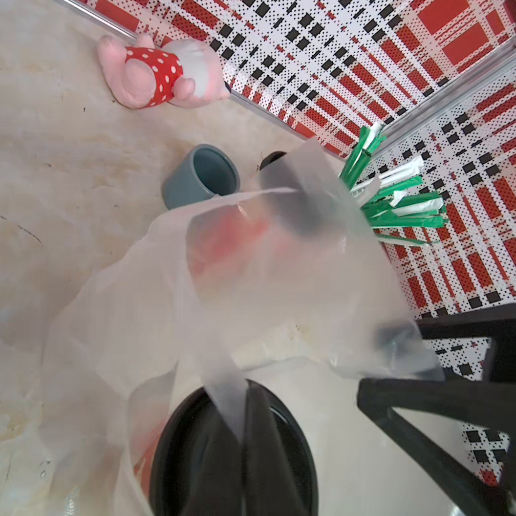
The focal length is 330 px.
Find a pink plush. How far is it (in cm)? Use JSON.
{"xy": [175, 75], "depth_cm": 44.9}
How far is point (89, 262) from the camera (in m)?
0.33
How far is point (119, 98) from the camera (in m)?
0.43
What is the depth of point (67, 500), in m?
0.24
